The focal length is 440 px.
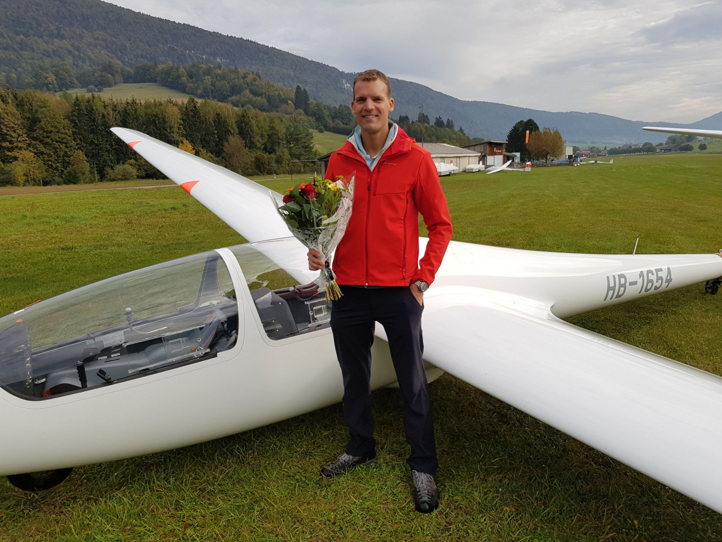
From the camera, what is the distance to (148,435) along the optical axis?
2.79m

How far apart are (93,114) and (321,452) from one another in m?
72.0

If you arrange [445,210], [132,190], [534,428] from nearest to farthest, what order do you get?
[445,210] → [534,428] → [132,190]

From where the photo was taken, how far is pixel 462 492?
294 centimetres

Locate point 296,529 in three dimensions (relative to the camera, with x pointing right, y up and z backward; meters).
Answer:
(-0.39, -1.57, -2.69)

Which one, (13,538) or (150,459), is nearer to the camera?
(13,538)

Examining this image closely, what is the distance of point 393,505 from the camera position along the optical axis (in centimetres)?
284

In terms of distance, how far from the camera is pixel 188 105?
75375 millimetres

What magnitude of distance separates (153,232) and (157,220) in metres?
2.85

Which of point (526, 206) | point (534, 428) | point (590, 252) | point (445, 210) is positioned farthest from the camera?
point (526, 206)

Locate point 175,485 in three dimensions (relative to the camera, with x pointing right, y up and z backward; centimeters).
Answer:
(-128, -148, -304)

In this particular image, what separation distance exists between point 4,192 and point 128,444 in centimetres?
4016

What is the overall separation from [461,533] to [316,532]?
87 cm

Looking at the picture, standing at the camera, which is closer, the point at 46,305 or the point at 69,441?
the point at 69,441

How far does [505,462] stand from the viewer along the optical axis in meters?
3.27

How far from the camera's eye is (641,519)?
2.78 meters

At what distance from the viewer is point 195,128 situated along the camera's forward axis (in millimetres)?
75688

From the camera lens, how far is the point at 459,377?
2797 millimetres

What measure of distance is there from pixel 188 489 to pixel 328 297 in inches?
69.7

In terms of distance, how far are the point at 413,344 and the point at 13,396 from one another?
7.56ft

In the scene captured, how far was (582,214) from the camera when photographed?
15789 millimetres

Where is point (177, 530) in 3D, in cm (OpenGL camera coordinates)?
(-113, -159, -270)

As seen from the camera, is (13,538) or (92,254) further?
(92,254)
